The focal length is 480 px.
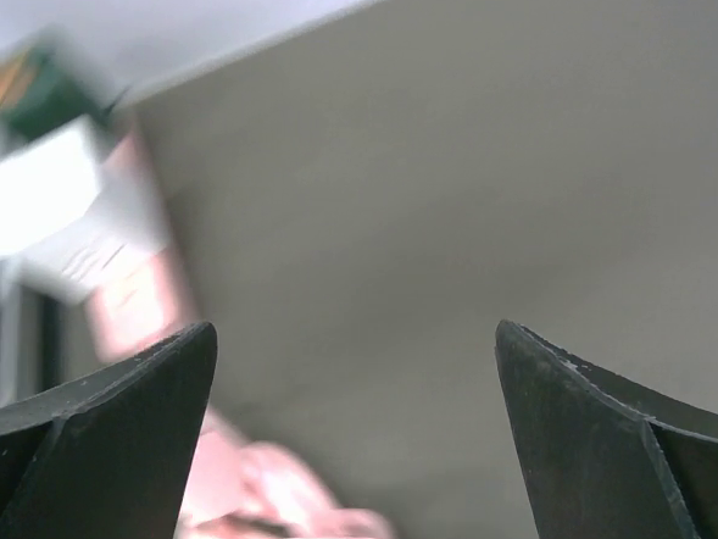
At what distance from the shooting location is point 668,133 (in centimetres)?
27.1

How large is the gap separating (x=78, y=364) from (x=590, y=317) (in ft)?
0.99

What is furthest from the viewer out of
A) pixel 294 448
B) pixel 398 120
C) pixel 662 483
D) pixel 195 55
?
pixel 195 55

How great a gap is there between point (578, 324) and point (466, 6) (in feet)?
0.81

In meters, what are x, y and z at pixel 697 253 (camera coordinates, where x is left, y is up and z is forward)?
(-0.176, 0.009, 0.241)

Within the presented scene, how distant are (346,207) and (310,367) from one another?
10.1cm

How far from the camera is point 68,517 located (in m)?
0.07

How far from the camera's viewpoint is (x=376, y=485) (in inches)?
9.17

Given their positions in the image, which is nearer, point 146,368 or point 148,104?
point 146,368

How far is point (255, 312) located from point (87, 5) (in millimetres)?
307

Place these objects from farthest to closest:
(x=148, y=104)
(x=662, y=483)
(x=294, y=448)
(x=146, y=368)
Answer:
(x=148, y=104), (x=294, y=448), (x=146, y=368), (x=662, y=483)

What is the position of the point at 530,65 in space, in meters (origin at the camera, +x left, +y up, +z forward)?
(-0.114, 0.135, 0.312)

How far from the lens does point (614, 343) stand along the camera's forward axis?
9.19 inches

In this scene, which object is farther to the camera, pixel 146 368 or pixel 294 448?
pixel 294 448

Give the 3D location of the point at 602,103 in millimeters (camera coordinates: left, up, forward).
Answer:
(-150, 102, 289)

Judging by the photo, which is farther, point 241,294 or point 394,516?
point 241,294

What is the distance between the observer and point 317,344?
26.9 cm

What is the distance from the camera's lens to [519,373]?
0.415ft

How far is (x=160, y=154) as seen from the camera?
35.5cm

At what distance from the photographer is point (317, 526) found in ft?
0.68

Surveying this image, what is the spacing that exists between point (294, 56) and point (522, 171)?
7.79 inches

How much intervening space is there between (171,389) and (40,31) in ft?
1.40

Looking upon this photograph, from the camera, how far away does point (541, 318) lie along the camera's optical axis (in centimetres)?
24.6
